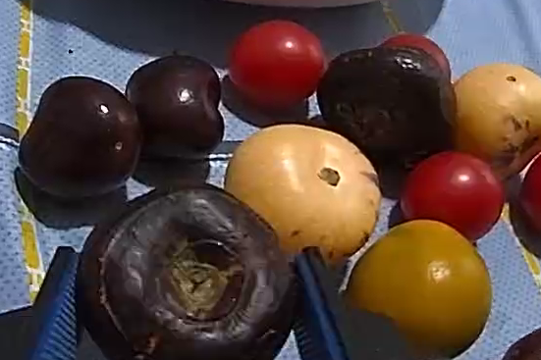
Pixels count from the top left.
Query: With image x growing to the right, if the target is the small dark fruit at (82, 139) and the gripper is at the yellow fruit at (420, 277), is the error (target x minus gripper x) positive or negative?
Result: Negative.
Query: Does the yellow fruit at (420, 277) sit sideways between the small dark fruit at (82, 139) and the image's left edge?
Result: No.
